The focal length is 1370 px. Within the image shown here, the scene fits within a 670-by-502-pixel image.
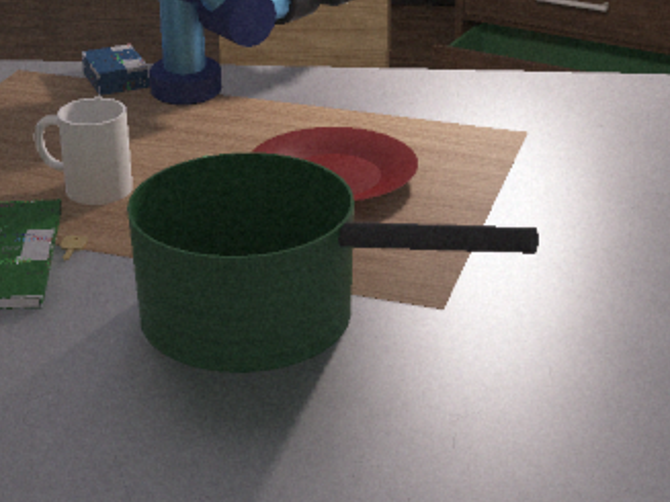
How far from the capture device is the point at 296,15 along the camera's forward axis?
1685mm

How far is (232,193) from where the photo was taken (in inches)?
51.51

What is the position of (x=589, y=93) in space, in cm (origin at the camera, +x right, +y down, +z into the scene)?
(31.2, -19.5, 170.0)

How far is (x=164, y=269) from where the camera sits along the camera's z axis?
1.149m

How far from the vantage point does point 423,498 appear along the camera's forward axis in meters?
1.037

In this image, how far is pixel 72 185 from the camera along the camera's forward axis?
144.7 centimetres

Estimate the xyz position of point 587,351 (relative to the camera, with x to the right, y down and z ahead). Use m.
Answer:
(0.218, 0.087, 1.207)

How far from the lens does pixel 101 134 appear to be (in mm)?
1412

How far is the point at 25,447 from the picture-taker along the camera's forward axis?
1.089 metres

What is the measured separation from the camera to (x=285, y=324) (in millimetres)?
1164
